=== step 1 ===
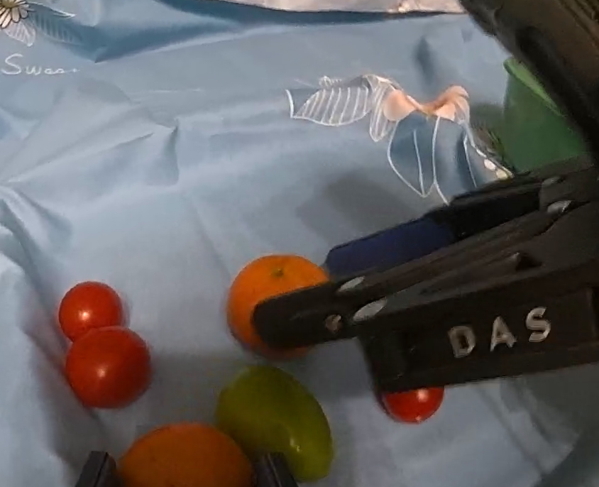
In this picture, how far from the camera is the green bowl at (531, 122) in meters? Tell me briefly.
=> I'd estimate 0.281 m.
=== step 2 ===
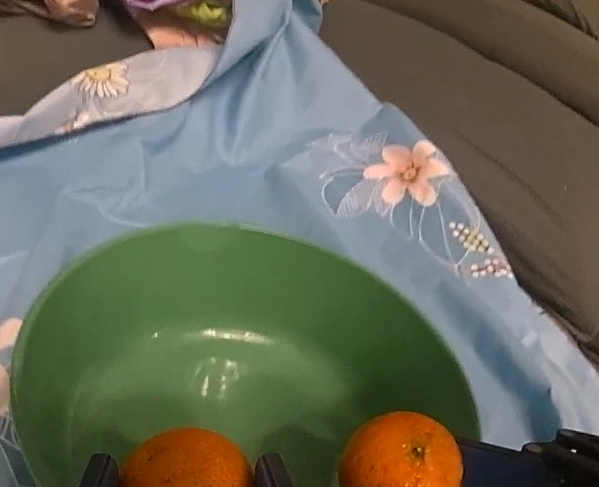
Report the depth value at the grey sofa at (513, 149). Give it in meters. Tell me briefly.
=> Approximately 0.620 m.
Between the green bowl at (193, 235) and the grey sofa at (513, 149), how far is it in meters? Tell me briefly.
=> Roughly 0.577 m in a straight line.
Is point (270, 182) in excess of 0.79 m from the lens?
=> no
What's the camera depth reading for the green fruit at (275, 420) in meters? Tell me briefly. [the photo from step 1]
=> Its depth is about 0.124 m.
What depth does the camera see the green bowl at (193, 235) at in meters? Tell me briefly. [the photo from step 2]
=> It's about 0.229 m away.
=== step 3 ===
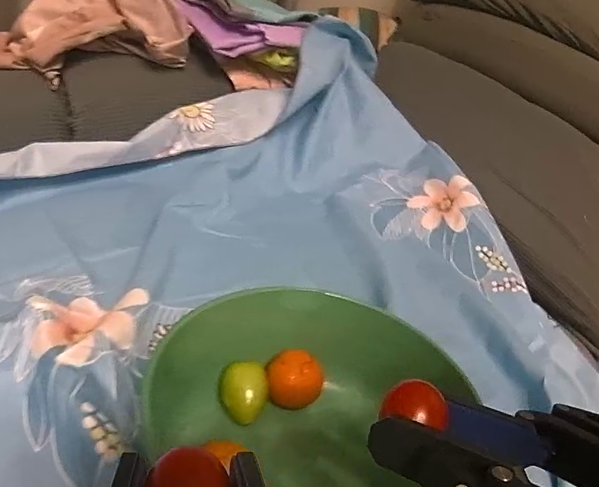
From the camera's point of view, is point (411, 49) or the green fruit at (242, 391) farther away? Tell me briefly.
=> Point (411, 49) sits farther back.
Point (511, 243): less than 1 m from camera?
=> yes
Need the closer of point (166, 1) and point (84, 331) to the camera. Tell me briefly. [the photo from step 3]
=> The closer one is point (84, 331).
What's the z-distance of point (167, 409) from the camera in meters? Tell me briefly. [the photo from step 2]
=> Somewhere near 0.193 m.
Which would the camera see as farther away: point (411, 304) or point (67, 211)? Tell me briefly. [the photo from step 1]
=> Point (67, 211) is further away.
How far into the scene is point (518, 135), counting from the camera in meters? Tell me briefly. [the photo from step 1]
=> I'd say 0.304 m.
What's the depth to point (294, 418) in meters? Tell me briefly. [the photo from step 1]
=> Somewhere near 0.126 m.
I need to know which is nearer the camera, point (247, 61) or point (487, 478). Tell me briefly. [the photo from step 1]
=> Point (487, 478) is closer.
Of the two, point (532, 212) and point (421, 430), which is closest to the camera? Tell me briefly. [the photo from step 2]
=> Point (421, 430).
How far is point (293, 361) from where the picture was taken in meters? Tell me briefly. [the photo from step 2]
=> Its depth is about 0.249 m.
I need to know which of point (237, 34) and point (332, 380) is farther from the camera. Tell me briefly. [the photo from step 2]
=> Point (237, 34) sits farther back.
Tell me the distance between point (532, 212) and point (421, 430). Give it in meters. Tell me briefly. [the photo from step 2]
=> Roughly 0.562 m.
